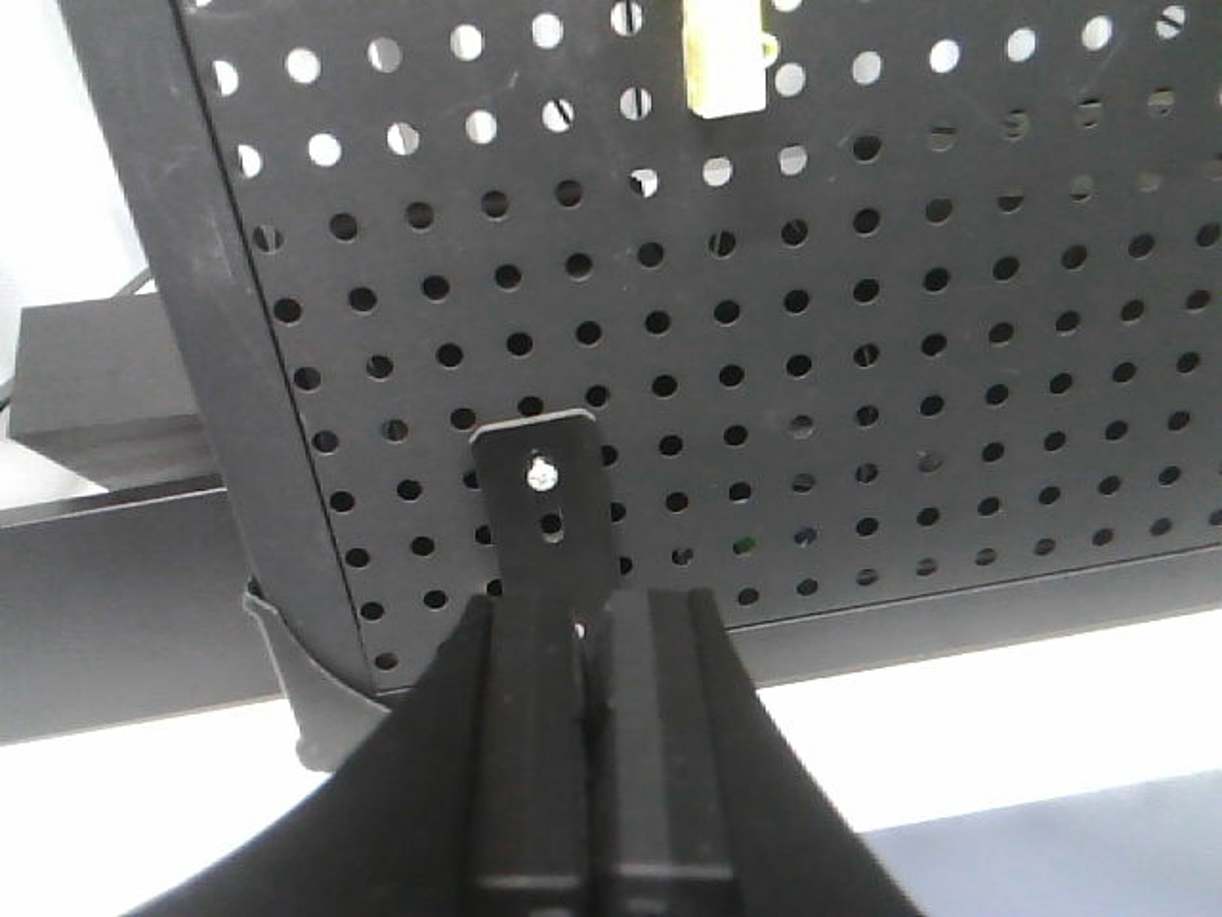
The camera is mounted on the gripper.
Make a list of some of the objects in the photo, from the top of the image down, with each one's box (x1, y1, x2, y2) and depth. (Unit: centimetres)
black perforated metal panel: [183, 0, 1222, 690]; 21.4 cm
yellow plastic part: [684, 0, 779, 118]; 16.9 cm
dark gray box: [10, 294, 216, 489]; 25.4 cm
gray metal bracket: [472, 411, 621, 623]; 22.2 cm
black metal bracket: [141, 413, 918, 917]; 8.2 cm
gray metal bracket: [242, 585, 390, 772]; 24.5 cm

